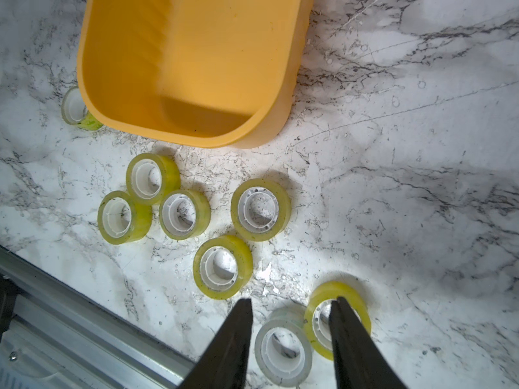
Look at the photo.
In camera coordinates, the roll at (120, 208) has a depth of 23 cm.
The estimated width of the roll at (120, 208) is 5 cm.
